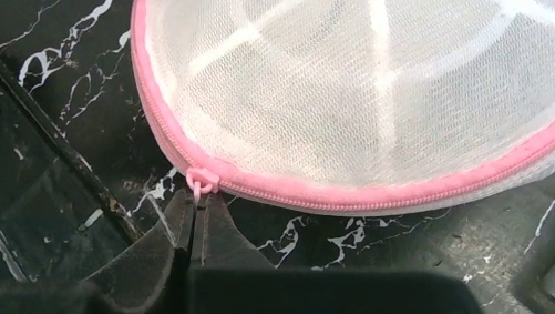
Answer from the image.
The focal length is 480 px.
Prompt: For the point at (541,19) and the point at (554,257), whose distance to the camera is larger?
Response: the point at (554,257)

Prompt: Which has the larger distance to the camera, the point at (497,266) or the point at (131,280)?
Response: the point at (497,266)

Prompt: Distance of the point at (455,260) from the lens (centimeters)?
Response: roughly 23.8 cm

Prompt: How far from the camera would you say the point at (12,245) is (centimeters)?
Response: roughly 28.7 cm

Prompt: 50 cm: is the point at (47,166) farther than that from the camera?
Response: nope

